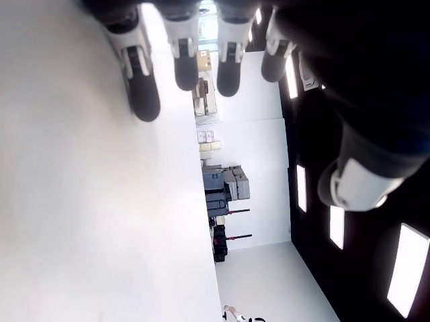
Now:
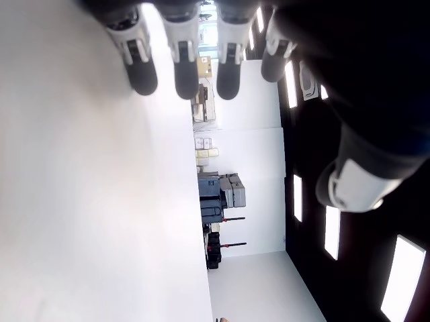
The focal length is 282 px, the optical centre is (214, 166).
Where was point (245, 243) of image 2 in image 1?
[251, 235]
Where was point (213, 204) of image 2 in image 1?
[218, 197]
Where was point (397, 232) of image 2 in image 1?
[401, 220]
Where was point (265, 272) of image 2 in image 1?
[272, 263]
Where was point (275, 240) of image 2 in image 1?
[281, 231]
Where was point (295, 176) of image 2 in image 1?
[298, 166]
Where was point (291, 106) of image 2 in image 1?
[291, 97]
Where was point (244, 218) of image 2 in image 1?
[249, 210]
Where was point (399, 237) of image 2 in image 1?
[403, 225]
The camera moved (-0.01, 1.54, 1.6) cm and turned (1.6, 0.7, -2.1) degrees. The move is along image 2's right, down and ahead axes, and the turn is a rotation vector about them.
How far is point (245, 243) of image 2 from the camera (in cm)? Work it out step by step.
Match in image 1: (251, 235)
Lens distortion: small
Without the rotation = (251, 235) rotated by (-1.6, -0.7, 2.1) degrees = (245, 245)
Parallax in y = 245 - 243 = 2 px, too small to triangulate
Depth by eye ≈ 482.6 cm
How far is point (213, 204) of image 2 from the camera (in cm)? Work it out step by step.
Match in image 1: (218, 197)
Lens distortion: small
Without the rotation = (218, 197) rotated by (-1.6, -0.7, 2.1) degrees = (213, 205)
Parallax in y = 205 - 204 = 1 px, too small to triangulate
Depth by eye ≈ 404.8 cm
